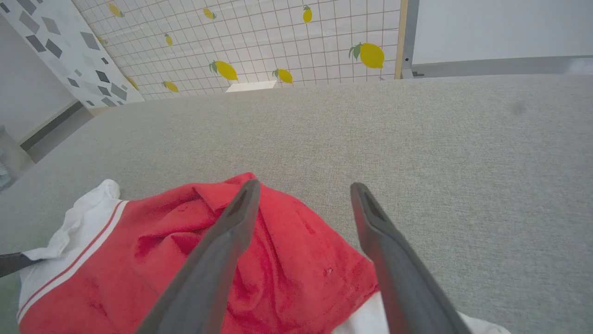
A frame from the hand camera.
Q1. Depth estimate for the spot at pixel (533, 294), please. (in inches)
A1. 5.5 in or so.

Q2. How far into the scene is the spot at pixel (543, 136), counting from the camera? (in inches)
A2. It's 8.8 in away.

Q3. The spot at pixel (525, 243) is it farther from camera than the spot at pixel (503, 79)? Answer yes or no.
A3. No.

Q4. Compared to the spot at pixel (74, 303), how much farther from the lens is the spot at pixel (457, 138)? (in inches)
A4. Something like 2.1 in.

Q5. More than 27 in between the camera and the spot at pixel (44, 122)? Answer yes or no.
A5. Yes.

